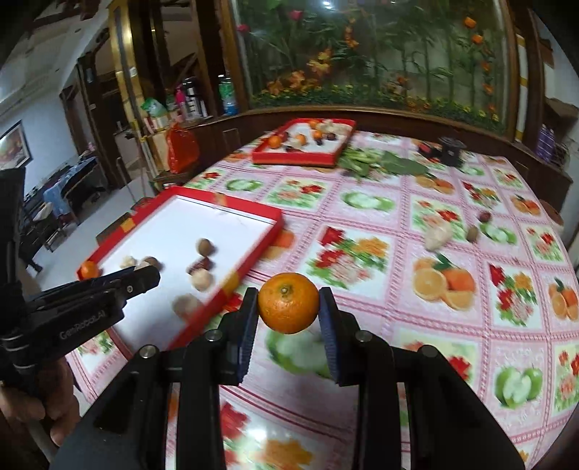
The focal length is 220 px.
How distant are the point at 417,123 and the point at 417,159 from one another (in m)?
0.777

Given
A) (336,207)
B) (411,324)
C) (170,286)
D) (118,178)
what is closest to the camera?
(411,324)

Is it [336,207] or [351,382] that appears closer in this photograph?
[351,382]

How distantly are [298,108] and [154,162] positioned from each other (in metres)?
1.499

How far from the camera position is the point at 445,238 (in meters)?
0.229

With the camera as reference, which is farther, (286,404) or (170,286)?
(170,286)

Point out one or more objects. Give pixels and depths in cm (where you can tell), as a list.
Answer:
- walnut (471, 233): 23.5 cm
- dark red fruit (485, 217)
- tray (224, 203): 34.7 cm
- floral tablecloth (452, 325): 16.7 cm

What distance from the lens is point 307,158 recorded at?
44.6 centimetres

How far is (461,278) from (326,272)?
0.170m

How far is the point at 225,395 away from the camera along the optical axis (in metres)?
0.153

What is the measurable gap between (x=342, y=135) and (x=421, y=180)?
27.5 cm

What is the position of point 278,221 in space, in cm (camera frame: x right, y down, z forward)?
(-1.1, -2.2, 29.2)

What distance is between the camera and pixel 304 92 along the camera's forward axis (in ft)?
3.831

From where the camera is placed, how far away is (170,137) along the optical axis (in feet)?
4.074

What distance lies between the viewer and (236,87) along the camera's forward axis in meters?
1.234

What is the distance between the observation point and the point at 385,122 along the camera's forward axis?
1.032 meters

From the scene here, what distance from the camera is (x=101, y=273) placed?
274 mm

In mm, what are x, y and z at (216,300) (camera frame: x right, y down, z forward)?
(-71, 63, 212)
